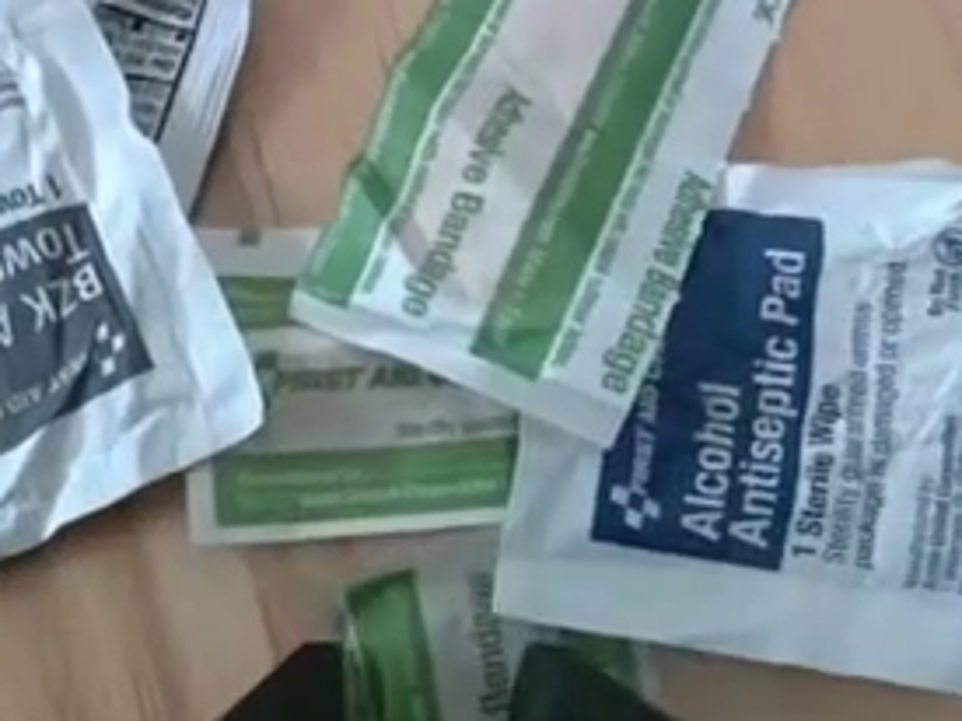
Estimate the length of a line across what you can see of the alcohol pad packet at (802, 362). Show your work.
Physical size ≈ 4.9 cm
Edge pixels: (754, 656), (835, 170)
Size in the image = √((835 - 754)² + (656 - 170)²) = 493 px
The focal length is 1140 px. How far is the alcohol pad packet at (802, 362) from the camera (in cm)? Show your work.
Depth = focal length · physical size / size in the image = 1140 · 4.9 / 493 = 11.3 cm
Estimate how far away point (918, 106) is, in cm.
11.6
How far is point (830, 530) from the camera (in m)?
0.106
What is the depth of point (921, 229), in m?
0.109
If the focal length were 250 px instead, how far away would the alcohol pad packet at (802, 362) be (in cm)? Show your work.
Depth = focal length · physical size / size in the image = 250 · 4.9 / 493 = 2.5 cm
